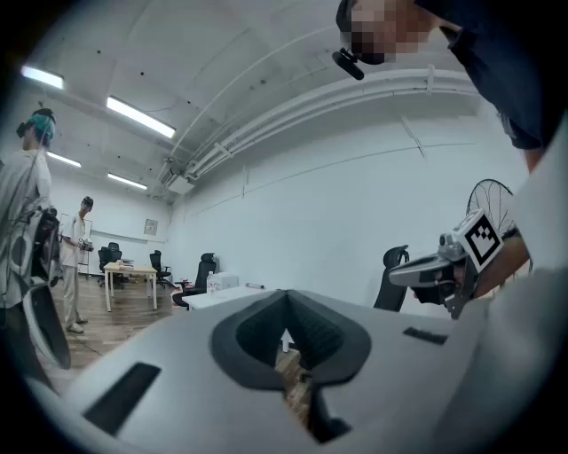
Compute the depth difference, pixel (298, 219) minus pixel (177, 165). -1.08 m.
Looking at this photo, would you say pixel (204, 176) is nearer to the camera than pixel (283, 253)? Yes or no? No.
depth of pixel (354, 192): 1.27 m.
